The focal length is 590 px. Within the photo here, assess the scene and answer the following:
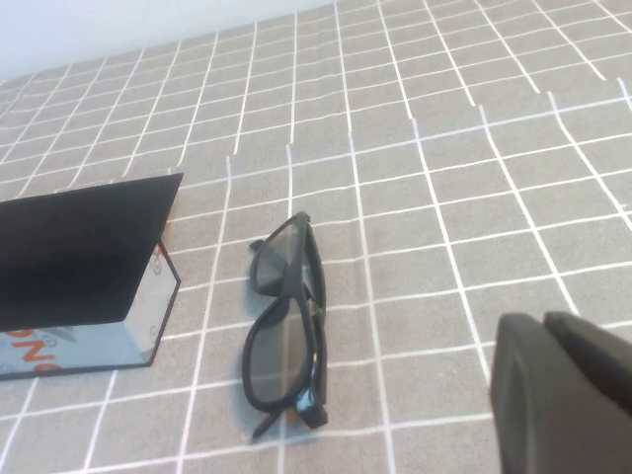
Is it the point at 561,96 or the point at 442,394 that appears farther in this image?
the point at 561,96

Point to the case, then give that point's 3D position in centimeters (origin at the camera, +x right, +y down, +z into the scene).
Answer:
[90,341], at (-11.5, 5.2, 31.7)

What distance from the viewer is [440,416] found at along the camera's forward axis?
10.67 inches

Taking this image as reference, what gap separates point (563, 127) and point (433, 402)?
0.854ft

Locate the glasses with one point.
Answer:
(287,327)

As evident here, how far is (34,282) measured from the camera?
34.9cm

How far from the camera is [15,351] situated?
32.6cm

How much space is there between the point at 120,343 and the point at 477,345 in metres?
0.185

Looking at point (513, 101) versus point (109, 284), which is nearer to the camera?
point (109, 284)

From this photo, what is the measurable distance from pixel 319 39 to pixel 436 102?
0.232 m

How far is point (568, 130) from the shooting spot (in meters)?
0.434

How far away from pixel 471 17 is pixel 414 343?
0.467 m

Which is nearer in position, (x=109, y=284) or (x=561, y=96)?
(x=109, y=284)

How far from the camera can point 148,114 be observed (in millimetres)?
613

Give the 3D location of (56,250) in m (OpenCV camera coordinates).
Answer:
(-0.155, 0.004, 0.370)

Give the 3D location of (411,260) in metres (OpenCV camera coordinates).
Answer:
(0.062, 0.010, 0.357)

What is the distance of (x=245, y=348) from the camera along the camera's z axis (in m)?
0.325

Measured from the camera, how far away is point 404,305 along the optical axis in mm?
328

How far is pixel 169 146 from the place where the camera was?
21.39 inches
